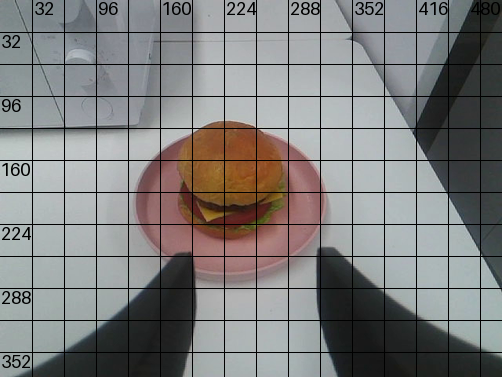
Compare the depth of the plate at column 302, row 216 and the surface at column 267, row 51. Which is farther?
The surface at column 267, row 51.
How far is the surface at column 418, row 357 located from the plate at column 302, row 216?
38.0 centimeters.
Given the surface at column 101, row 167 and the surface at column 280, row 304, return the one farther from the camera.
The surface at column 101, row 167.
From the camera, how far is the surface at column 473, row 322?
37.9 centimeters.
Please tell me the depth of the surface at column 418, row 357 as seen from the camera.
6.3 centimeters.
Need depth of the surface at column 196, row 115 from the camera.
57.4 centimeters.
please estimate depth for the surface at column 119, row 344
7.1 centimeters.
